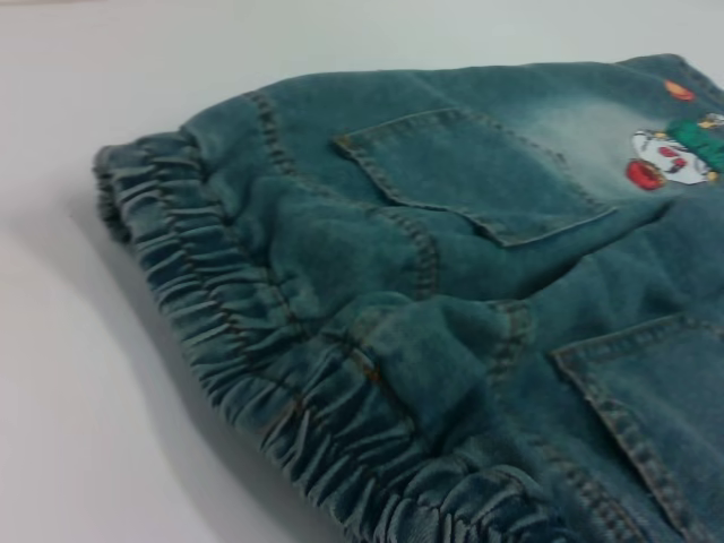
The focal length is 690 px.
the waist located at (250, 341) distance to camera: 24.6 cm
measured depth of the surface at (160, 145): 28.6 cm
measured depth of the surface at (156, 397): 23.5 cm
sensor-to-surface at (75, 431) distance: 21.9 cm
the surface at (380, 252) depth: 28.0 cm
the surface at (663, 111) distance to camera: 52.6 cm
